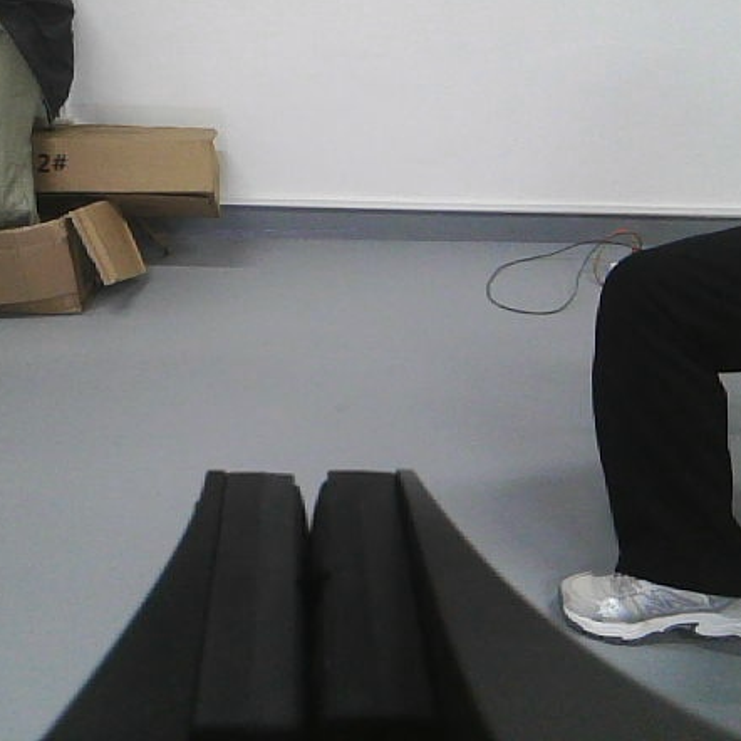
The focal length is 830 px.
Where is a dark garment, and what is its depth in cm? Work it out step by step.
Pixel: (696, 309)
Edges: (720, 232), (720, 592)
Span in pixels = 592 - 232 = 360 px
Physical span ≈ 51.5 cm
Distance = focal length * physical span / span in pixels = 830 * 51.5 / 360 = 118.7 cm
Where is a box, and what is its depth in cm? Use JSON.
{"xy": [148, 170], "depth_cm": 221.6}
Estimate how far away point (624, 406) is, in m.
1.23
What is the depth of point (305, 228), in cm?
259.4
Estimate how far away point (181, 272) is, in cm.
236.6
